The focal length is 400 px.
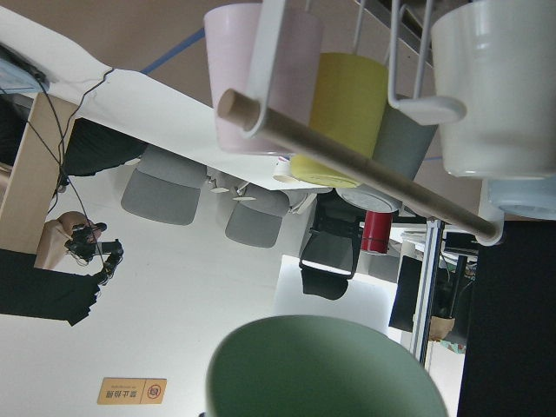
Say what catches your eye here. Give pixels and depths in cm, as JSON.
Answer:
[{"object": "wooden rod", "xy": [347, 155], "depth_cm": 20.5}]

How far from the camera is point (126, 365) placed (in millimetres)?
2318

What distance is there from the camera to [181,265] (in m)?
2.53

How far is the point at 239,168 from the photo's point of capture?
4.415ft

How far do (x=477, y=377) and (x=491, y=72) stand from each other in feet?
3.15

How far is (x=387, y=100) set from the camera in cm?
30.6

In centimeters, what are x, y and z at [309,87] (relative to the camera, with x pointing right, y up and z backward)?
(1.9, 7.6, -24.8)

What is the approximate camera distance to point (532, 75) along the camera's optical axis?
0.627ft

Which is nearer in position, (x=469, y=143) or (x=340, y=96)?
(x=469, y=143)

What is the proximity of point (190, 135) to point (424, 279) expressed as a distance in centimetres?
71.0

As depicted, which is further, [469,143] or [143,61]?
[143,61]

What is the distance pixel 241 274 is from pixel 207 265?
11.17 inches

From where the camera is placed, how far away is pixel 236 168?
135.1 cm

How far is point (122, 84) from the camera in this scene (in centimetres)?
85.4

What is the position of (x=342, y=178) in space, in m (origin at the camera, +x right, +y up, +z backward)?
(0.045, 0.023, -0.281)

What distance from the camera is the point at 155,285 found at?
243.3cm

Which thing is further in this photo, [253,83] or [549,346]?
[549,346]

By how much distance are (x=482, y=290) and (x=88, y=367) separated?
205.4cm
